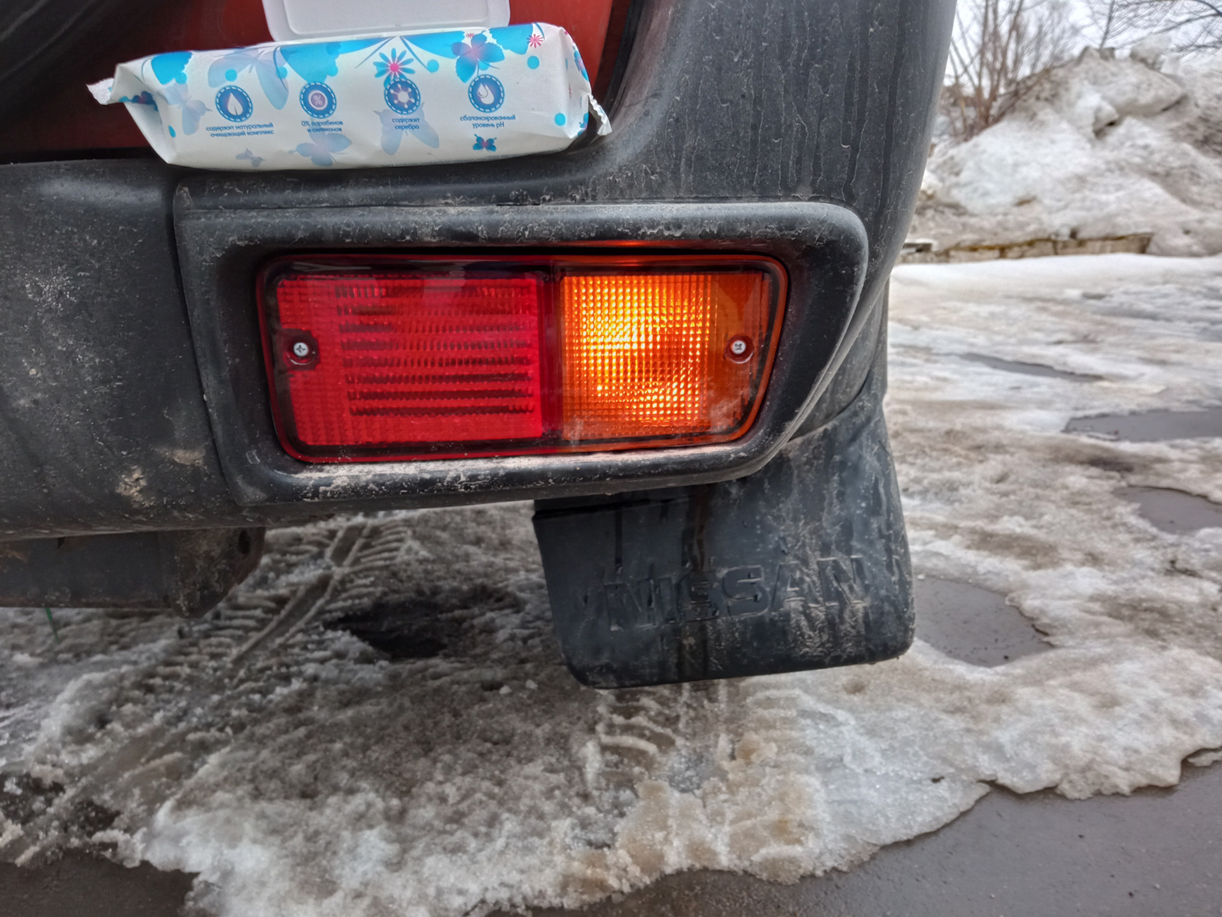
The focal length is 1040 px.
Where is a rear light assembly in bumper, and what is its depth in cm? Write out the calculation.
Position in the image: (561, 337)
Opposite edges: (199, 352), (864, 318)
Span in the image = √((864 − 199)² + (352 − 318)²) = 666 px
Physical span ≈ 29.5 cm
Distance = focal length × physical span ÷ span in the image = 1040 × 29.5 ÷ 666 = 46.1 cm
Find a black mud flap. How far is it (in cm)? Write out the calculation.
Position in the image: (739, 567)
Opposite edges: (552, 615), (901, 523)
Span in the image = √((901 − 552)² + (615 − 523)²) = 361 px
Physical span ≈ 21.6 cm
Distance = focal length × physical span ÷ span in the image = 1040 × 21.6 ÷ 361 = 62.2 cm
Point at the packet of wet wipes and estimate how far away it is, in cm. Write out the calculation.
Position in the image: (361, 99)
Opposite edges: (104, 103), (588, 92)
Span in the image = √((588 − 104)² + (103 − 92)²) = 484 px
Physical span ≈ 18.8 cm
Distance = focal length × physical span ÷ span in the image = 1040 × 18.8 ÷ 484 = 40.4 cm
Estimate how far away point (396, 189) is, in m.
0.430
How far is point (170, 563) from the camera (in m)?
0.577
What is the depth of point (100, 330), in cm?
44.0
